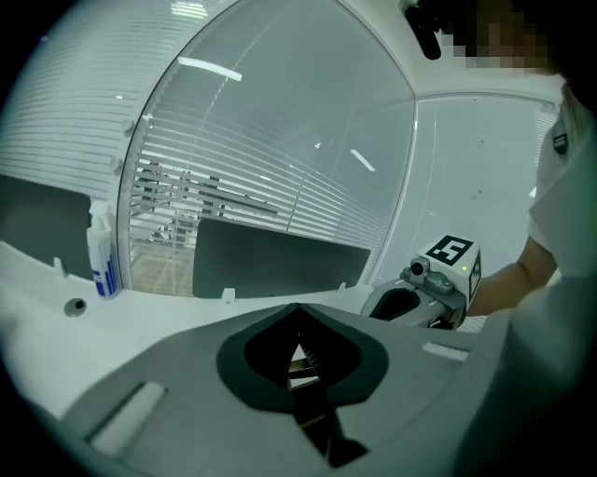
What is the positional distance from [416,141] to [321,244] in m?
1.08

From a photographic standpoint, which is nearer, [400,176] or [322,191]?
[322,191]

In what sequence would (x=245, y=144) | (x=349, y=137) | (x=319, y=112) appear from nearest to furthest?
1. (x=245, y=144)
2. (x=319, y=112)
3. (x=349, y=137)

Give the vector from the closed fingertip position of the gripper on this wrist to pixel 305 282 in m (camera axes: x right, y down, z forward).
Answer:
(0.017, 0.132, 0.431)

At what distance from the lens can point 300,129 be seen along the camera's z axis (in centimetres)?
38.3

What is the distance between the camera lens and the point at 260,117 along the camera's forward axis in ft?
1.03

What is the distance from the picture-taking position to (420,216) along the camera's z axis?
2.368ft

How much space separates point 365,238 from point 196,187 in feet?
2.53

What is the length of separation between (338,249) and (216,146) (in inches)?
21.46

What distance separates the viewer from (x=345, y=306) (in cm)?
56.7

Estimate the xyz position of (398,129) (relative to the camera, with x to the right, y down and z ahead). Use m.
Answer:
(0.614, -0.658, 0.637)

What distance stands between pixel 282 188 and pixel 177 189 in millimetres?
285

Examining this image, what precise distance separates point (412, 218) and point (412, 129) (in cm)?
69.5

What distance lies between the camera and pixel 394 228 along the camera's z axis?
0.85m

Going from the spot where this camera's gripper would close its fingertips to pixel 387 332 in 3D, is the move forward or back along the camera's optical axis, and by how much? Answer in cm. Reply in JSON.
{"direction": "back", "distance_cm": 6.1}

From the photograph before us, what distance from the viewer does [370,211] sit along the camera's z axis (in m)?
0.69

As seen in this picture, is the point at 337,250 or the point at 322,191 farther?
the point at 337,250

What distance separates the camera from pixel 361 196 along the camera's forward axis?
616mm

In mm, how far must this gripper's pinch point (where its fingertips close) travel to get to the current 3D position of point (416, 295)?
149

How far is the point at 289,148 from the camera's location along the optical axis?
387 mm

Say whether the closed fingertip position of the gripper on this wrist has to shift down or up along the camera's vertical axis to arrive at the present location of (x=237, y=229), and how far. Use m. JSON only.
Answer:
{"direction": "up", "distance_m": 0.070}

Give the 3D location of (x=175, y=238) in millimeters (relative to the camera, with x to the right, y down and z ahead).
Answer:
(-314, 7, 291)

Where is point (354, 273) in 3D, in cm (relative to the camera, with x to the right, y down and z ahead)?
(30.2, 20.3, 72.2)

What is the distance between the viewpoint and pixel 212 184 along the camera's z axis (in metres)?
0.31

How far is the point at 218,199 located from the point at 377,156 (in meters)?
0.72

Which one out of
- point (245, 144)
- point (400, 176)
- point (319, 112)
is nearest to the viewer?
point (245, 144)

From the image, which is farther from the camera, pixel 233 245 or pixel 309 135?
pixel 309 135
